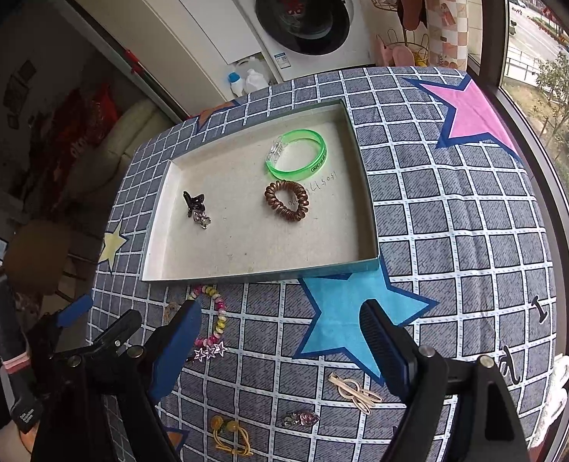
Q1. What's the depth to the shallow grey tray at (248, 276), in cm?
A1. 21.9 cm

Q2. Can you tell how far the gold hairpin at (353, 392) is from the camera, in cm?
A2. 16.5 cm

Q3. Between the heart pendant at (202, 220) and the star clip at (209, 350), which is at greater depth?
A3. The heart pendant

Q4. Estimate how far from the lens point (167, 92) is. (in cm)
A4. 93.4 cm

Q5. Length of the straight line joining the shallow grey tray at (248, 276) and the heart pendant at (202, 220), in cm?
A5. 12.2 cm

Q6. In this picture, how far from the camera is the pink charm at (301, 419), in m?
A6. 0.167 m

